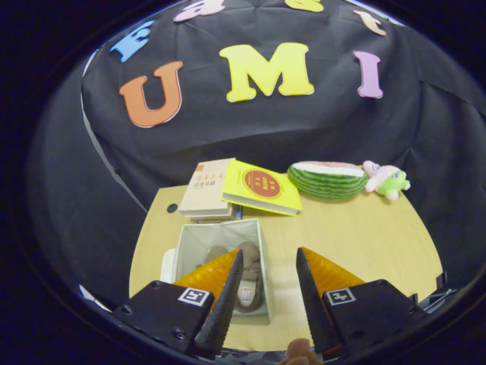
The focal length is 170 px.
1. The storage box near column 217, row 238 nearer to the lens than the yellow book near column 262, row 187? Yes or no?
Yes.
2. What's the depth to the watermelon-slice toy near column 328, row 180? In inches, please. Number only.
19.2
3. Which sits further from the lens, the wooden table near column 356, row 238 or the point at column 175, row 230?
point at column 175, row 230
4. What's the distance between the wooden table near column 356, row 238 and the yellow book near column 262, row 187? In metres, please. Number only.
0.372
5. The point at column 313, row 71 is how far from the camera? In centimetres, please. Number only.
48.2
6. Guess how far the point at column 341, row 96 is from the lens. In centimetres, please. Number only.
53.8
